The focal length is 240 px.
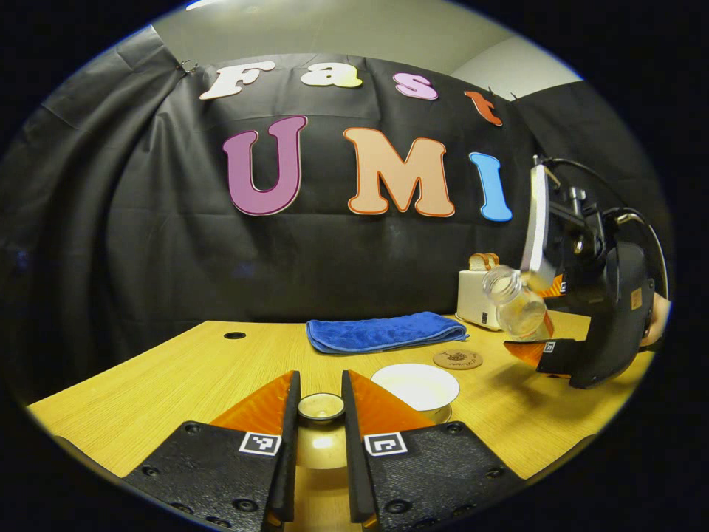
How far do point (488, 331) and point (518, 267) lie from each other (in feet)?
1.30

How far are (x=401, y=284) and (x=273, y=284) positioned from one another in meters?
0.35

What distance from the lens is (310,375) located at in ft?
1.01

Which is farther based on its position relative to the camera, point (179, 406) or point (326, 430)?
point (179, 406)

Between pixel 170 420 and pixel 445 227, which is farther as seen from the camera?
pixel 445 227

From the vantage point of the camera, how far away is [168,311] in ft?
1.63

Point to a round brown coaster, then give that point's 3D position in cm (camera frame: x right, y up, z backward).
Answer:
[457,360], at (17.6, -17.3, -33.8)

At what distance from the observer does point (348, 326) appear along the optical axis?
0.51 metres

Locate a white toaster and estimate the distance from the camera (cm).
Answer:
[476,298], 56.9 cm

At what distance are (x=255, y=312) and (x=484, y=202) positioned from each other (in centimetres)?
83.0

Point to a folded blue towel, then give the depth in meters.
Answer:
[376, 332], 0.452 meters

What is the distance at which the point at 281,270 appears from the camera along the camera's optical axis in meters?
0.60

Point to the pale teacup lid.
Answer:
(320,408)

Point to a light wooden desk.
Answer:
(160, 376)

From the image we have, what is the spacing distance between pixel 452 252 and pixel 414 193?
0.750 ft

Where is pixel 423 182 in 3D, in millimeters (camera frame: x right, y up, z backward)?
(214, 281, -653)

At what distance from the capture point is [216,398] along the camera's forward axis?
20.4 centimetres

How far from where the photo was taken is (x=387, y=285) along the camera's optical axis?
25.51 inches

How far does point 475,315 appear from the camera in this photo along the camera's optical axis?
56.0 cm

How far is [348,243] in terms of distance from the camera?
2.020ft

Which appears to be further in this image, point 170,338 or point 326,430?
point 170,338

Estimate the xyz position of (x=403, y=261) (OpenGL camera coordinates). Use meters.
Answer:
(0.138, 0.013, -0.650)
